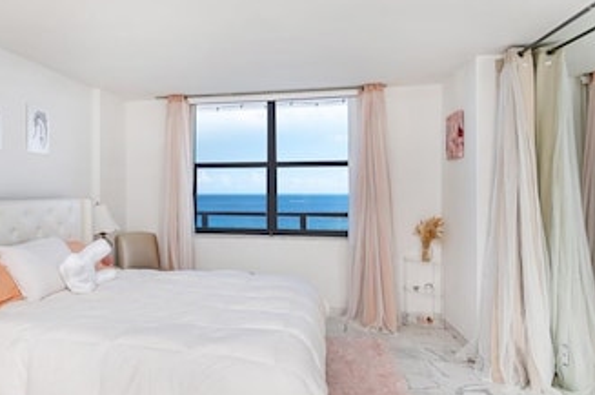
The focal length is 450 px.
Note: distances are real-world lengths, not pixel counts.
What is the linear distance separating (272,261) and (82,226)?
2.05 metres

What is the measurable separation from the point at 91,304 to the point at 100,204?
1.77m

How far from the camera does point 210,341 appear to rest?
6.32 ft

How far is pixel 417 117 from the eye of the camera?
4.86 metres

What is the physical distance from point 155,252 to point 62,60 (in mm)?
2166

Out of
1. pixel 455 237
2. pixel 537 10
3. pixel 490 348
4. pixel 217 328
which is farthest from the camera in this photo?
pixel 455 237

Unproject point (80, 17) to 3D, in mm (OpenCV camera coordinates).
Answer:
(-1290, -1075, 2457)

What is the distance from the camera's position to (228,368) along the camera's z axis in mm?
1778

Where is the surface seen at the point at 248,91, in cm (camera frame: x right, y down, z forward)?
(-55, -110, 467)

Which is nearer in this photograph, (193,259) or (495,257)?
(495,257)

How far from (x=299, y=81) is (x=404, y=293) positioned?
2360 millimetres

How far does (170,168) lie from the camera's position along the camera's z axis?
4715 millimetres

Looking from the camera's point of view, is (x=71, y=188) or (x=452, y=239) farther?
(x=452, y=239)

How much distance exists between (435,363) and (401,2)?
8.60ft

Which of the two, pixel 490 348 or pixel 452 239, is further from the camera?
pixel 452 239

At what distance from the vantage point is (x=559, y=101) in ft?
10.9

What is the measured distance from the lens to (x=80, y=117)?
13.1 ft

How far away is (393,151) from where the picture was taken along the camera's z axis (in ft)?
16.0

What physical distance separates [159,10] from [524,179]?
2598mm

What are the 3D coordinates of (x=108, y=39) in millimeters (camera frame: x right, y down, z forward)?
(-1293, -1081, 2853)

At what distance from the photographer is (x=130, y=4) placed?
7.67ft

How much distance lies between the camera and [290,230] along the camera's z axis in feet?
16.5

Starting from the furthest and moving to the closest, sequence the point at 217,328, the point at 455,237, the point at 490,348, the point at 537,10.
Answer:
the point at 455,237, the point at 490,348, the point at 537,10, the point at 217,328
